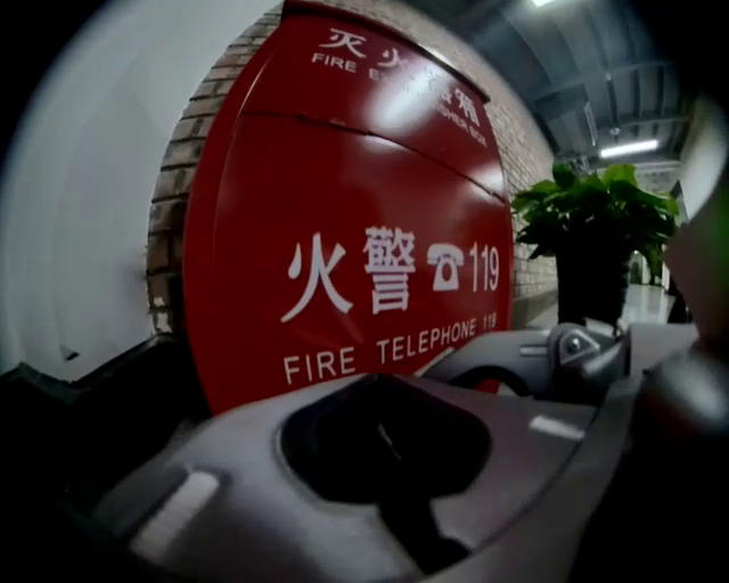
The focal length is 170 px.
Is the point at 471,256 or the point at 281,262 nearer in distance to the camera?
the point at 281,262

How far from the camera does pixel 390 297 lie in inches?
4.65

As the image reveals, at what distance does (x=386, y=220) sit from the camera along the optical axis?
4.42 inches

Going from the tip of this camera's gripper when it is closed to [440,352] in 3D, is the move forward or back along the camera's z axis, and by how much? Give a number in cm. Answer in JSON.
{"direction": "forward", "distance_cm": 3.7}

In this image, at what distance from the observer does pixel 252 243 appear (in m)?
0.08

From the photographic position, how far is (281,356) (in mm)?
90

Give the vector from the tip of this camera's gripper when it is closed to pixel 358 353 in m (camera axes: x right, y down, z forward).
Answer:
(-0.016, -0.010, 0.001)

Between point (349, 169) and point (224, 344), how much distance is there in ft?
0.42

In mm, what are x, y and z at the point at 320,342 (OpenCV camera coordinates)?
(-30, 32, 99)

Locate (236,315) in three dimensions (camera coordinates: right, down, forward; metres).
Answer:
(-0.072, 0.014, 0.078)

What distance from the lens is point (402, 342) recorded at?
0.13 meters

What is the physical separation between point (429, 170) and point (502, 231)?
5.48 inches

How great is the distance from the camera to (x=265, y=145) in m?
0.07

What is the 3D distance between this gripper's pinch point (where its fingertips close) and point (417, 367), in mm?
43

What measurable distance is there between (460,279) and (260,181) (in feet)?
0.56

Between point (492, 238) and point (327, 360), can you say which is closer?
point (327, 360)

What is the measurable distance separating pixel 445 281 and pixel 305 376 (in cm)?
13.0

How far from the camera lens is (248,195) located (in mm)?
75

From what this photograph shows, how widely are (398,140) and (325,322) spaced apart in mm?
148

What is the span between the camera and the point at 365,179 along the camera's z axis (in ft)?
0.34

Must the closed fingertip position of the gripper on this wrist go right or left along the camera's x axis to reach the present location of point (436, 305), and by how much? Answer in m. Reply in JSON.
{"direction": "right", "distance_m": 0.048}

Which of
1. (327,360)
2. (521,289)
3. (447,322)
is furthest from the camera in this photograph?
(521,289)

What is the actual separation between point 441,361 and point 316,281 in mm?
101

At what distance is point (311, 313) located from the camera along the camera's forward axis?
9.6 cm

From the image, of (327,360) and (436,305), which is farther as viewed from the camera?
(436,305)

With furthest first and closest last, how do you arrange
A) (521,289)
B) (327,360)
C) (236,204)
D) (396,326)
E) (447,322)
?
(521,289) → (447,322) → (396,326) → (327,360) → (236,204)

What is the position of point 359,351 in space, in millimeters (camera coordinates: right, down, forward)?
(-8, 42, 111)
